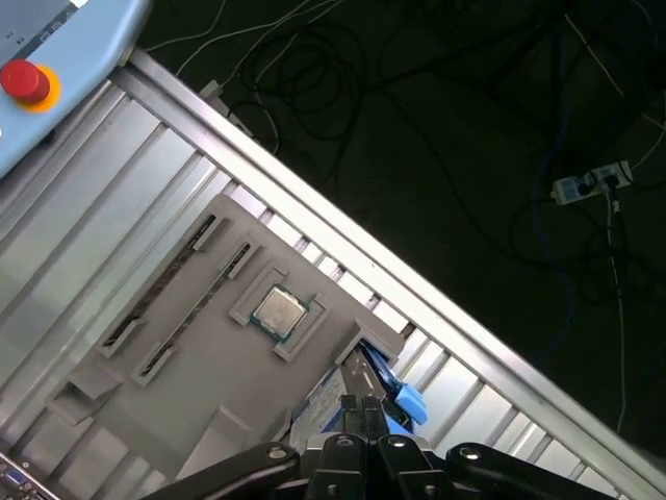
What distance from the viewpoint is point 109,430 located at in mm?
344

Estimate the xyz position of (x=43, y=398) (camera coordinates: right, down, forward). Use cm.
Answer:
(-24.8, 12.2, 34.8)

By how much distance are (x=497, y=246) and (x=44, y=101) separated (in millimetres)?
1139

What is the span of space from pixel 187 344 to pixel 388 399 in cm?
20.6

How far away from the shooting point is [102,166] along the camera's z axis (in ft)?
1.161

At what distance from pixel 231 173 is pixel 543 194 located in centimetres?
111.3

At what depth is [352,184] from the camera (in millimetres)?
1193

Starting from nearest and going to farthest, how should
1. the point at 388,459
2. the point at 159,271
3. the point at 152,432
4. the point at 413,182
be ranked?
the point at 388,459, the point at 159,271, the point at 152,432, the point at 413,182

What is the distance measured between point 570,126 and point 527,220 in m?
0.308

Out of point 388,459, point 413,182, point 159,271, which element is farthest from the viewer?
point 413,182

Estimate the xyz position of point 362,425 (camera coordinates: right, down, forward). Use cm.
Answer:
(1.0, 5.6, 13.5)

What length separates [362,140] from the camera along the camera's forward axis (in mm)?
1198

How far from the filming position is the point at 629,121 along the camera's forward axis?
1.210 meters

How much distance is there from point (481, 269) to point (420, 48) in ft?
2.210

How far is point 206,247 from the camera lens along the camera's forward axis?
0.340 meters

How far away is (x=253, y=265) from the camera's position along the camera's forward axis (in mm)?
345

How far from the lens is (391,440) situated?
4.41 inches

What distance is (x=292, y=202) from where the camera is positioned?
361 mm

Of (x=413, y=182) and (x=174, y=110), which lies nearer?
(x=174, y=110)

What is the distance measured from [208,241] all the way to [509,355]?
10.92 inches

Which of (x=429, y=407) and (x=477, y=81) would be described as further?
(x=477, y=81)

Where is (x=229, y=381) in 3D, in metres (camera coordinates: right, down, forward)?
(-0.088, 0.107, 0.347)

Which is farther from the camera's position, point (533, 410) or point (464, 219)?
point (464, 219)
